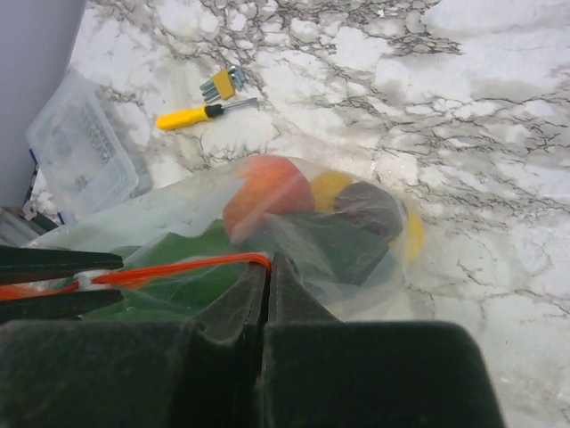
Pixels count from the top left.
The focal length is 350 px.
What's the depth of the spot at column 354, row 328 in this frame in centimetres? approx. 3.4 centimeters
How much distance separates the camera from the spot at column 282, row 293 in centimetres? approx. 9.8 centimeters
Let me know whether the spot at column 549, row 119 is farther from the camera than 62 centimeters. no
